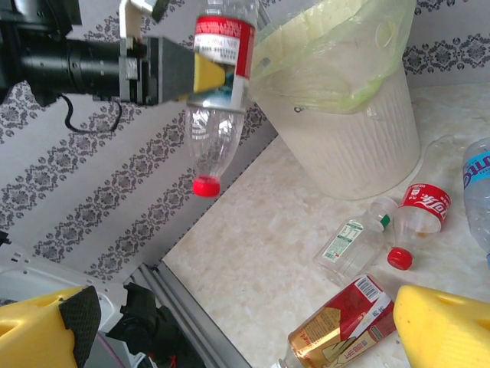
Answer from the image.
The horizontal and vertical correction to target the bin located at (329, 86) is 11.6 centimeters to the right and 1.8 centimeters up.
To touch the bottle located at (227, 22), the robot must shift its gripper 1.7 centimeters to the left, 9.0 centimeters up and 26.8 centimeters forward.
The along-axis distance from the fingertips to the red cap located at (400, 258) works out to 25.4 centimeters.
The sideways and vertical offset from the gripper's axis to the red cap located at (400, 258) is 21.2 centimeters to the right and 19.1 centimeters down.
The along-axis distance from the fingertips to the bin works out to 35.9 centimeters.
